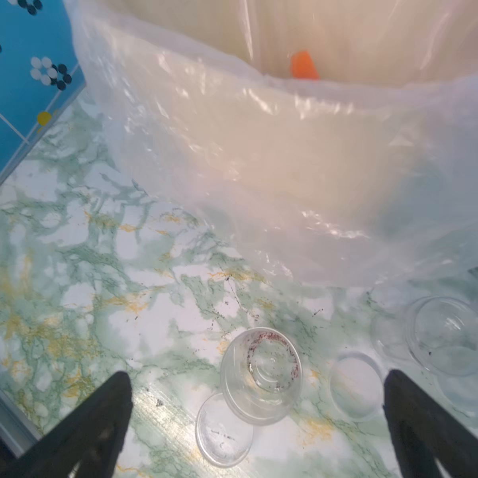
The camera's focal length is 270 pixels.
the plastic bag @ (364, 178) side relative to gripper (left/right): right
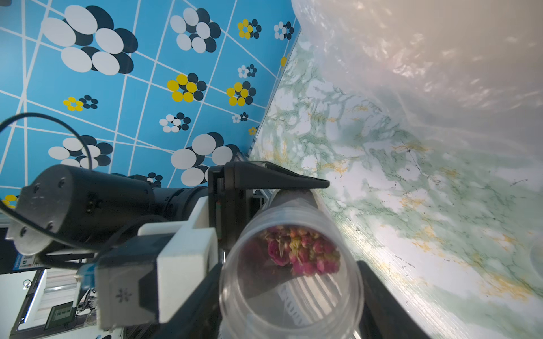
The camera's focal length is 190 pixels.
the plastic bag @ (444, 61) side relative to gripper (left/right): right
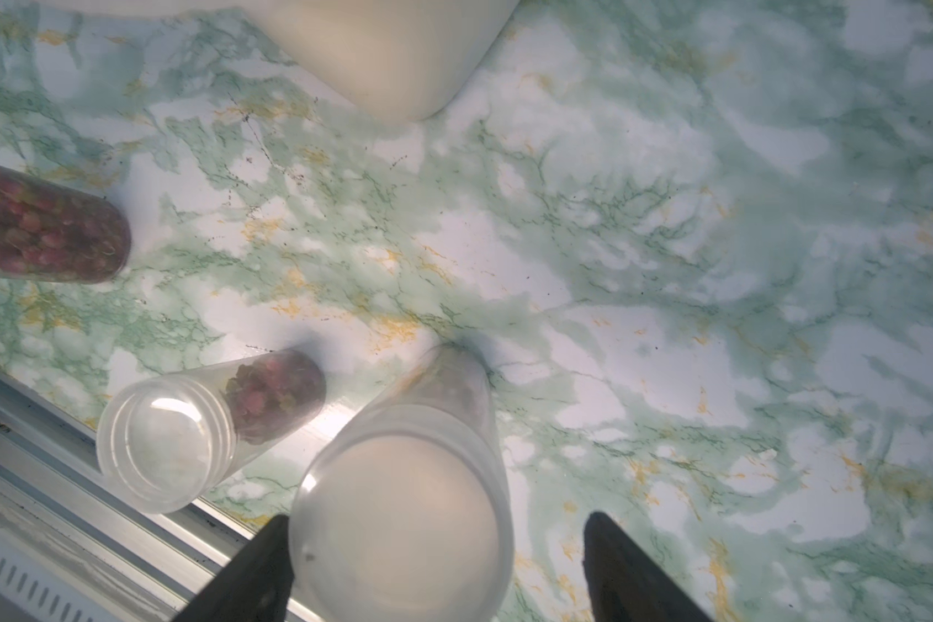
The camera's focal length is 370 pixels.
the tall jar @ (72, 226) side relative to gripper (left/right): left
